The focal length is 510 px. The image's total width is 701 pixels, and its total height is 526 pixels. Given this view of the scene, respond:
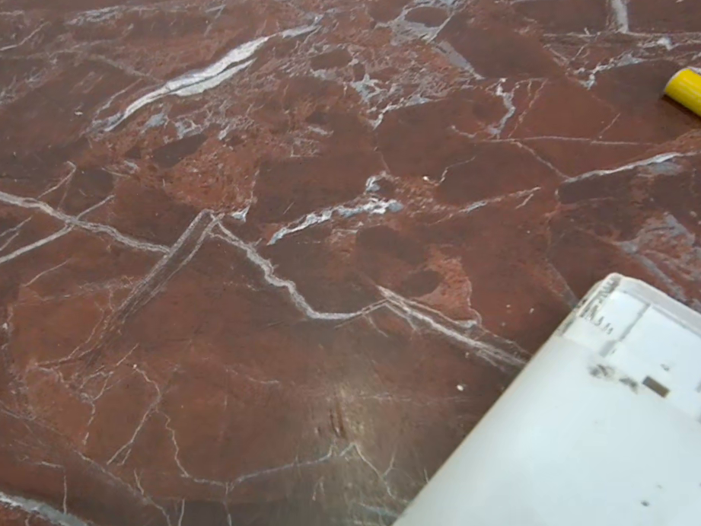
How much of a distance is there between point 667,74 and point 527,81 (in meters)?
0.053

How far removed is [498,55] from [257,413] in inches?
7.67

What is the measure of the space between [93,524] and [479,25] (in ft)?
0.888

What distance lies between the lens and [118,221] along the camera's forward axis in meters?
0.214

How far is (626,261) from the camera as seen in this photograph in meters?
0.210

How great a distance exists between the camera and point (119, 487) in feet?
0.514

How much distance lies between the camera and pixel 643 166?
0.768 ft

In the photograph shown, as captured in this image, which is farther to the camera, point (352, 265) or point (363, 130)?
point (363, 130)

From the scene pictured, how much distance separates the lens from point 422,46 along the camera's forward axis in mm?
274

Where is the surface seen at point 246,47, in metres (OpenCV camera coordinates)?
(-0.058, -0.109, 0.277)

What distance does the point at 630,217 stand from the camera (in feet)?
0.724

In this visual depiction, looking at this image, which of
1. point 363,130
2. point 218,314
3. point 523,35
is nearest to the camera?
point 218,314

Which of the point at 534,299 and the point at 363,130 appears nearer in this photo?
the point at 534,299

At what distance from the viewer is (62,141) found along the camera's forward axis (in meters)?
0.241

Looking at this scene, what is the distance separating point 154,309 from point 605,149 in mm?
189

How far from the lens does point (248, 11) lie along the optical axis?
0.295 metres

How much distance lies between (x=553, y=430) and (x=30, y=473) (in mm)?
165

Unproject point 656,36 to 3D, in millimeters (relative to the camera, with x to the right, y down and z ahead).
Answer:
(129, -93, 274)

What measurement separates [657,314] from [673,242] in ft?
0.124

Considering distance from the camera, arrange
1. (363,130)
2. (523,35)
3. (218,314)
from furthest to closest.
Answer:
(523,35) → (363,130) → (218,314)

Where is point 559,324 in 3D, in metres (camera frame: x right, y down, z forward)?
(0.066, 0.020, 0.196)

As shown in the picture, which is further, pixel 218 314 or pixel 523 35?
pixel 523 35

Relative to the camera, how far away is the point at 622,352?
0.175 m
